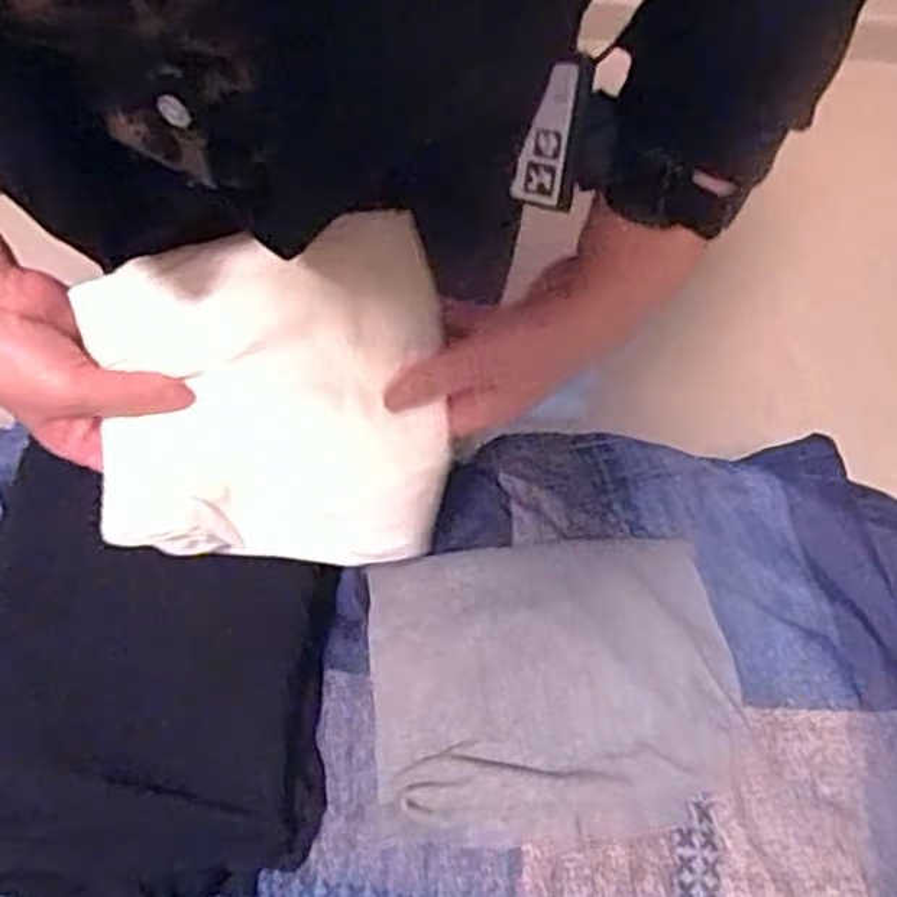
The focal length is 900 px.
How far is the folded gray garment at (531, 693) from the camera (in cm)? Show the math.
Edges: (372, 693), (741, 693)
Physical span ≈ 23.5 cm
Span in pixels = 741 − 372 = 369 px
Distance from the camera = focal length × physical span / span in pixels = 900 × 23.5 / 369 = 57.3 cm
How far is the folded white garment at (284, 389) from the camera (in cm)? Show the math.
Edges: (70, 307), (440, 307)
Physical span ≈ 19.9 cm
Span in pixels = 440 − 70 = 370 px
Distance from the camera = focal length × physical span / span in pixels = 900 × 19.9 / 370 = 48.4 cm
